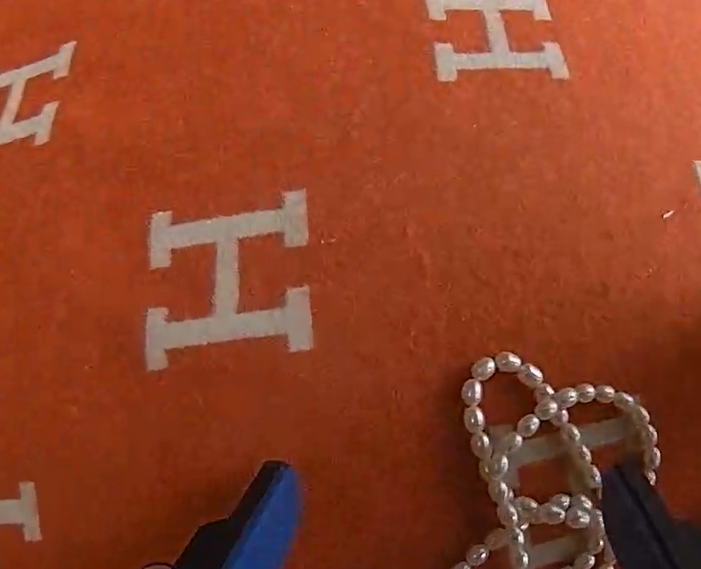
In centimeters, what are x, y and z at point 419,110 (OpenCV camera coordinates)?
(2.0, -5.4, 16.0)

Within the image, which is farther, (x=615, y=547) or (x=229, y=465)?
(x=229, y=465)

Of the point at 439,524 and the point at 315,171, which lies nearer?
the point at 439,524

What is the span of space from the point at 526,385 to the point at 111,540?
122 millimetres

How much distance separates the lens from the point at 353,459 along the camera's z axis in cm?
13.3

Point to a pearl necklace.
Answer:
(539, 507)

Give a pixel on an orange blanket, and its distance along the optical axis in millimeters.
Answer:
(335,118), 160 millimeters

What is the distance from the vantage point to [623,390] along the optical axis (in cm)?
13.6

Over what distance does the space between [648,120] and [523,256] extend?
0.241 ft

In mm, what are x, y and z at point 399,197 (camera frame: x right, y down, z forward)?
(13, -25, 152)

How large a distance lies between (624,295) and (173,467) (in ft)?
0.44

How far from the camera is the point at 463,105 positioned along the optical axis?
0.528 ft

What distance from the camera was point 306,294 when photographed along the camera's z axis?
144 mm

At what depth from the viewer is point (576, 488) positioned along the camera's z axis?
0.13 metres

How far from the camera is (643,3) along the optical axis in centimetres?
17.9

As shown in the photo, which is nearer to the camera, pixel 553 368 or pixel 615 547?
pixel 615 547

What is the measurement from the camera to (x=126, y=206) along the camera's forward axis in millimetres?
152

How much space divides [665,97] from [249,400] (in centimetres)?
17.2

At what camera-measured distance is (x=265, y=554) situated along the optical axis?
9.7 centimetres
